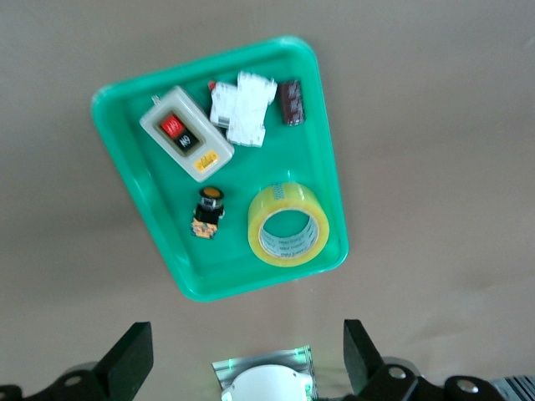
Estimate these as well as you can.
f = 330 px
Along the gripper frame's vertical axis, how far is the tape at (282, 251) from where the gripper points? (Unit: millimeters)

32 mm down

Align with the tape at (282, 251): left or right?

Right

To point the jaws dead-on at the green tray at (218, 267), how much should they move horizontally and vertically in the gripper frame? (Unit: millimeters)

72 mm to the left; 69 mm down

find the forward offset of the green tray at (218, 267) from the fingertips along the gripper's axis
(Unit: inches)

About 13.5 in

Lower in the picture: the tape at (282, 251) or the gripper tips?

The gripper tips

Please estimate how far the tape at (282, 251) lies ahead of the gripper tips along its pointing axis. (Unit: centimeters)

About 30.1 cm

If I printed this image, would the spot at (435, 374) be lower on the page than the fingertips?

Yes

